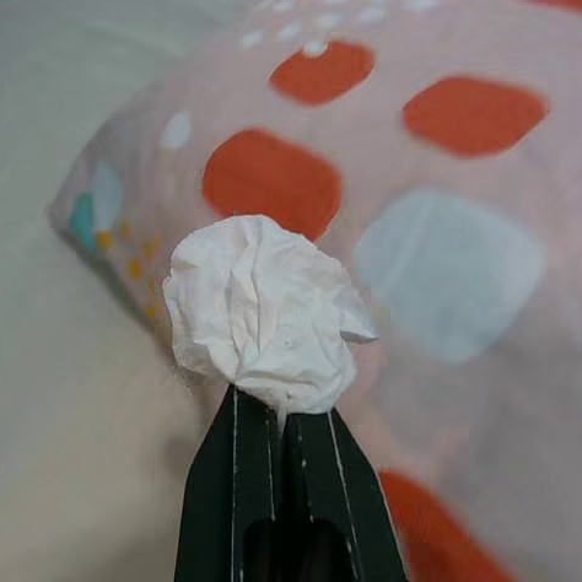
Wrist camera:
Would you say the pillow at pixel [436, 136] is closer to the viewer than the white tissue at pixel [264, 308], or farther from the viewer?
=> Farther
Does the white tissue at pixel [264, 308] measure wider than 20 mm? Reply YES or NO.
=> YES
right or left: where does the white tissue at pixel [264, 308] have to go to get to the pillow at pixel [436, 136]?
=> Right
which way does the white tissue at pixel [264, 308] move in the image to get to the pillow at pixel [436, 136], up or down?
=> Up
